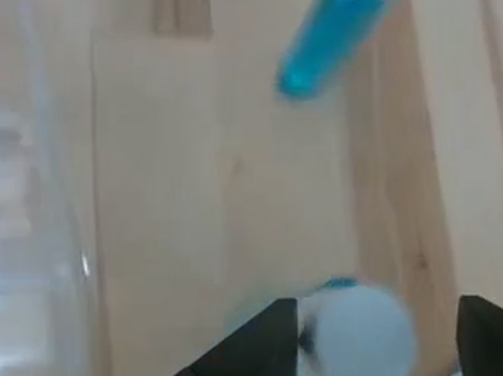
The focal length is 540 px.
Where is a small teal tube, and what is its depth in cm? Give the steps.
Position in the image: (351, 4)
Edge pixels: (306, 19), (354, 51)
Apparent size = √((354 - 306)² + (51 - 19)²) = 58 px
Actual size ≈ 1.8 cm
Distance from the camera = focal length · actual size / apparent size = 540 · 1.8 / 58 = 16.8 cm
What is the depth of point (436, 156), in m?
0.227
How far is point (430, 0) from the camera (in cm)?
24.4
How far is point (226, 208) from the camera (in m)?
0.193
